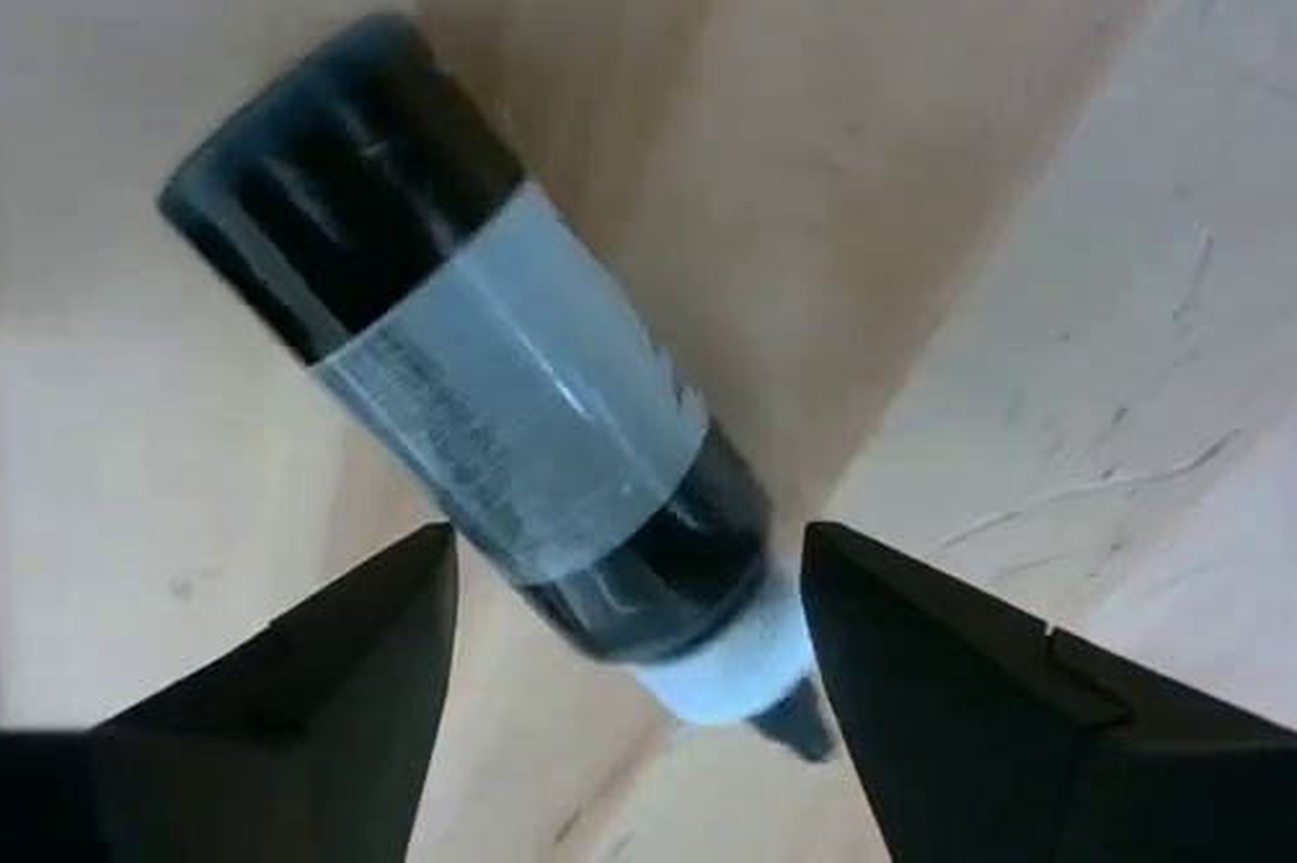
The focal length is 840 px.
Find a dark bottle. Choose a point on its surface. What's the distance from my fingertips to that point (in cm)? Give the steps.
Where the fingertips would meet: pixel (637, 552), depth ≈ 11.0 cm
Dark bottle: pixel (365, 213), depth ≈ 8.2 cm
Ahead = object depth − fingertip depth = 8.2 − 11.0 = -2.8 cm
Right of the fingertips ≈ -2.9 cm
Down from the fingertips ≈ -3.8 cm
Distance = √(ahead² + right² + down²) = √((-2.8)² + (-2.9)² + (-3.8)²) = 5.5 cm
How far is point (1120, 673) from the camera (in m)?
0.066
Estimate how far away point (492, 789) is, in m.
0.181
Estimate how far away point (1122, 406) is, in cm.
11.1
